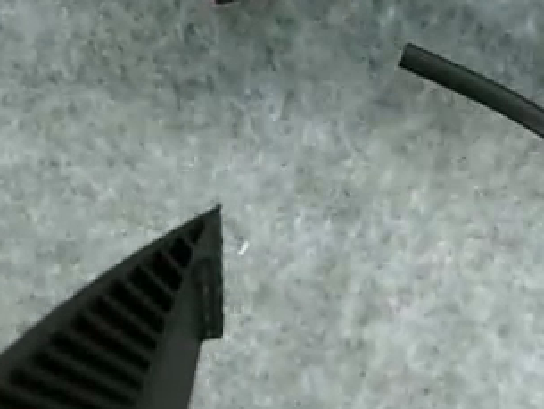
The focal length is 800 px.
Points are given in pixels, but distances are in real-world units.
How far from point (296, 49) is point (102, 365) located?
83mm

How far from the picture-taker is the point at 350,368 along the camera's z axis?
17.1 cm

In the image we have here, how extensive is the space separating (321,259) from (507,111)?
47 mm

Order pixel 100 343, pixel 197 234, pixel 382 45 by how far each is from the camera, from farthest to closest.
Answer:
pixel 382 45 > pixel 197 234 > pixel 100 343

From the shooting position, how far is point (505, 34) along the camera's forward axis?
154mm

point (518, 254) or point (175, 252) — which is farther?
point (518, 254)

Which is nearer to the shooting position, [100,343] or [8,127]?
[100,343]

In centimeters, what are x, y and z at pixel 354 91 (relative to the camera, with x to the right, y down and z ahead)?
(1.7, -2.3, 16.0)

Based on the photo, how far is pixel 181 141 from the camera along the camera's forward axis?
0.551ft

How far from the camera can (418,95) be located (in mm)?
159

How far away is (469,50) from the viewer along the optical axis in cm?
15.5

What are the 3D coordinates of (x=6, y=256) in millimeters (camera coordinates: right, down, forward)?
(-58, 11, 179)

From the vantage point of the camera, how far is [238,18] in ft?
0.530

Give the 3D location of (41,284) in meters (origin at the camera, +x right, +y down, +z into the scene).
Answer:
(-0.050, 0.017, 0.178)

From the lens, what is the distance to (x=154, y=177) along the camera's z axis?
0.170 m

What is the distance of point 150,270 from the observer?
11.6cm

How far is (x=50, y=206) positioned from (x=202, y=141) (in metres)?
0.037

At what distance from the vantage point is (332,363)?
17.2cm

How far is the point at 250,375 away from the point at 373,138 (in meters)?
0.057

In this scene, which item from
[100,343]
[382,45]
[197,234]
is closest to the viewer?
[100,343]

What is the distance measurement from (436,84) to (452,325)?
0.160 feet

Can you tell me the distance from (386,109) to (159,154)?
0.048m

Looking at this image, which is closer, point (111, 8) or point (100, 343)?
point (100, 343)
